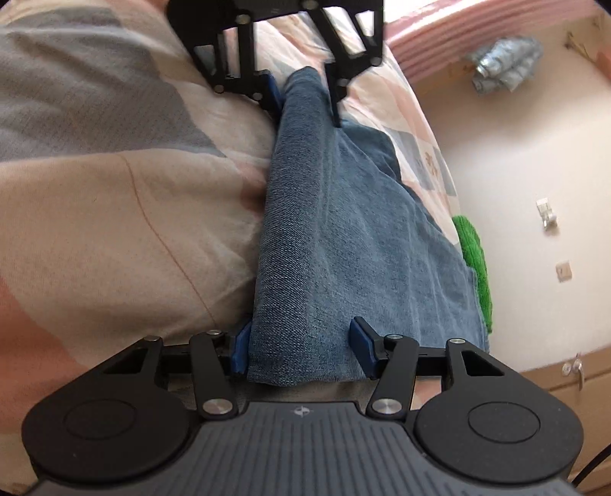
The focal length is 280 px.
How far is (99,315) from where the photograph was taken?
0.221 ft

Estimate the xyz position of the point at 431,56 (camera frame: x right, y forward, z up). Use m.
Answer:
(0.929, 1.502, 1.422)

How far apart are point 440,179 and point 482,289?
28.7 centimetres

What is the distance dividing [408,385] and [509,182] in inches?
76.38

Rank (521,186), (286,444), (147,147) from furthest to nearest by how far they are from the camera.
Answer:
(521,186)
(147,147)
(286,444)

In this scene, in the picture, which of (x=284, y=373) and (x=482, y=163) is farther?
(x=482, y=163)

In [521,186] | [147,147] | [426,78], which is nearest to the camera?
[147,147]

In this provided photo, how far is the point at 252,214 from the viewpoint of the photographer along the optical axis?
0.12 metres

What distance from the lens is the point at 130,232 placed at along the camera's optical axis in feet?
0.26

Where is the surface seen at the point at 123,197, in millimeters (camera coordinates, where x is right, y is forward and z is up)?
(-60, 81, 20)

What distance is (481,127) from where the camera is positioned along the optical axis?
1.59 metres

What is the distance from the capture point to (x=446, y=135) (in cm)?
179.7

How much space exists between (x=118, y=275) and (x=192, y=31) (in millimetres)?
120

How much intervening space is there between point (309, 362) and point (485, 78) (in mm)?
2184

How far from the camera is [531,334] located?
112.7 centimetres

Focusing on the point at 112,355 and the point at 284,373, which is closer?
the point at 112,355

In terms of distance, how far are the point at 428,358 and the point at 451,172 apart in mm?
2023

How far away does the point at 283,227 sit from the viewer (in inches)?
4.30

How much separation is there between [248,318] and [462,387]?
0.256 ft

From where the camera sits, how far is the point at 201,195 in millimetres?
106

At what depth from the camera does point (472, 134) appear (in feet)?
5.38

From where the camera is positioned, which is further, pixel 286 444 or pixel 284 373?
pixel 284 373

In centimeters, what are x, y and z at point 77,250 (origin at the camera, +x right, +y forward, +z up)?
(-6.7, 6.5, 0.2)
